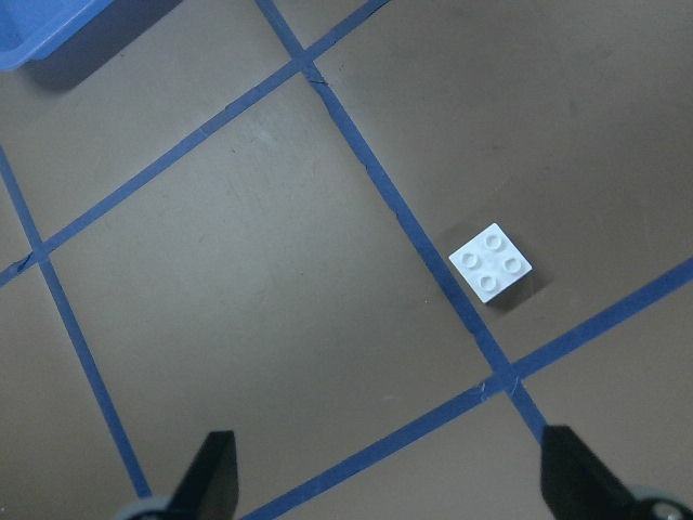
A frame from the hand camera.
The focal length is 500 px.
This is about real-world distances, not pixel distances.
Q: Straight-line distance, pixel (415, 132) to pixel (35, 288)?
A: ~29.7 centimeters
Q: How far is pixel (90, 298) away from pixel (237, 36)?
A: Approximately 21.2 centimeters.
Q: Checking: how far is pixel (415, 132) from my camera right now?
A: 31.1 centimeters.
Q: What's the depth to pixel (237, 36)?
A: Its depth is about 35.1 centimeters.
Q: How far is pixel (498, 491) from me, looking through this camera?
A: 27.7 centimeters or so.
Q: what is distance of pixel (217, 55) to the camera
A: Looks like 35.3 centimeters.
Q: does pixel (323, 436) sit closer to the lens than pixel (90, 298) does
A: yes
